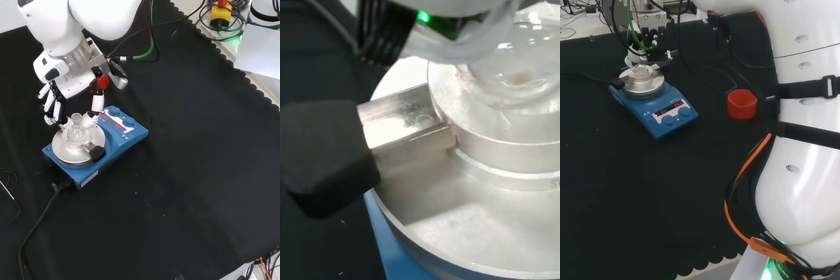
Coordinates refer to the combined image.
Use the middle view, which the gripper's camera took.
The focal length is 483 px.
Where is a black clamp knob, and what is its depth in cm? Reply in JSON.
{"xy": [321, 156], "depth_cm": 16.3}
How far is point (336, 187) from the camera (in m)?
0.16
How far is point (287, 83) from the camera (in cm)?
35.8
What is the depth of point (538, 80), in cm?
16.1
